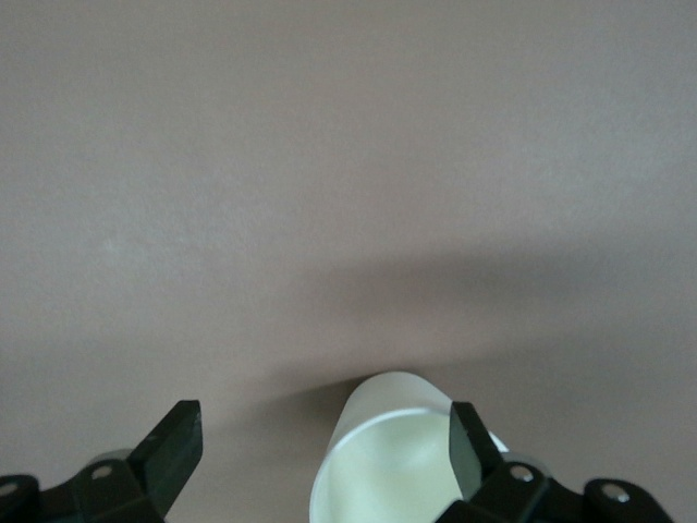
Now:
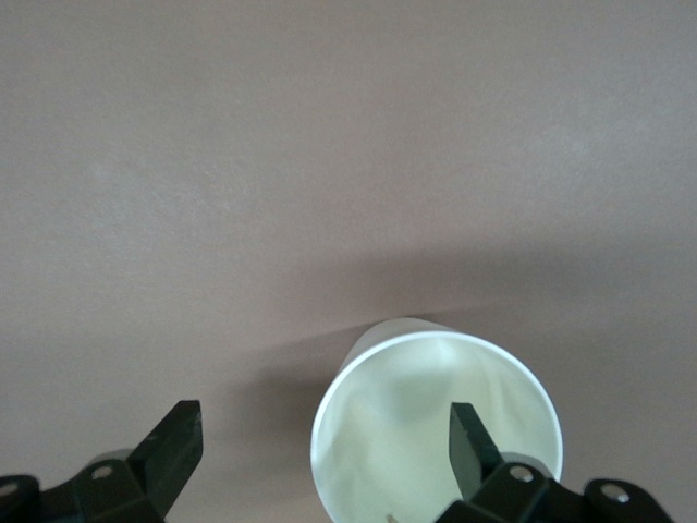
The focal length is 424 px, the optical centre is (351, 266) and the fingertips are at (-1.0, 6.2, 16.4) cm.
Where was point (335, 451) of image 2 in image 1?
[333, 507]
